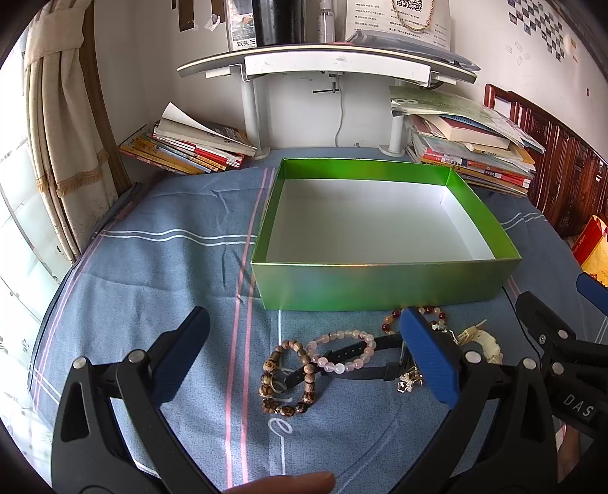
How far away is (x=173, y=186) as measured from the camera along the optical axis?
17.17 inches

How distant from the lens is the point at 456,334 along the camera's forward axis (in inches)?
7.60

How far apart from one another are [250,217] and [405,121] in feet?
1.344

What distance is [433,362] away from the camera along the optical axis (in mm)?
68

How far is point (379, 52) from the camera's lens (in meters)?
0.213

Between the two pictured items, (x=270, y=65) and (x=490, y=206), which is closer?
(x=270, y=65)

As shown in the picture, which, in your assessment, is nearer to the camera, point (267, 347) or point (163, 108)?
point (267, 347)

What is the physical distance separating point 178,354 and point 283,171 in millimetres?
299

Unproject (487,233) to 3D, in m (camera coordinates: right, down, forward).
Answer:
(0.234, -0.011, 0.231)

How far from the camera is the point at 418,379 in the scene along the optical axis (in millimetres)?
159

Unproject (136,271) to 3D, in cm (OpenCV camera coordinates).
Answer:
(-24.1, 4.3, 27.3)

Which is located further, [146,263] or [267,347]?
[146,263]

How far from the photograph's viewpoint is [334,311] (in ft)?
0.747

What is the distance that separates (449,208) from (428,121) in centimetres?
19.2

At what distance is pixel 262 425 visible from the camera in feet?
0.479

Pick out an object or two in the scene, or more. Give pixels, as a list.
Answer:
- curtain [57, 125]

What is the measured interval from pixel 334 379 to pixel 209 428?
120 millimetres

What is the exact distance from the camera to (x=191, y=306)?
0.752 ft
